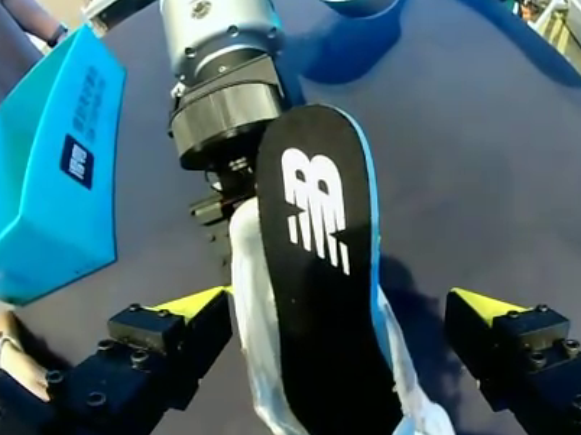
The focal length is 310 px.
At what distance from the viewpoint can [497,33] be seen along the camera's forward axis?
0.290m

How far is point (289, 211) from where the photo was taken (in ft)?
0.462

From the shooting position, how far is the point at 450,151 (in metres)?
0.260

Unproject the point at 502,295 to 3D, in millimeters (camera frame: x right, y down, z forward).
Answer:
(171, 72, 205)

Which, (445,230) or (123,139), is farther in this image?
(123,139)

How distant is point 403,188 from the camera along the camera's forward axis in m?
0.262

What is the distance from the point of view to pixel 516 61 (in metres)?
0.268

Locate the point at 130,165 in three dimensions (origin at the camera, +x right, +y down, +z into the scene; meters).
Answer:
(-0.219, -0.062, 0.371)

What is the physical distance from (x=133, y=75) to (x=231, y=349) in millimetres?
477

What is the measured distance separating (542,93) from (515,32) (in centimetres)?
12.3

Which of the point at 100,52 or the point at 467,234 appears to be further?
the point at 100,52

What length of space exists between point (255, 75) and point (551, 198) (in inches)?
11.14

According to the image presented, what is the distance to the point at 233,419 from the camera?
0.232m

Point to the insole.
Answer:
(321,259)

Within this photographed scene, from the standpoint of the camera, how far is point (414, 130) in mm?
277

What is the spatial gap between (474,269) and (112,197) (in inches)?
16.35

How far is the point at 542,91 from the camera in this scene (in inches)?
9.68
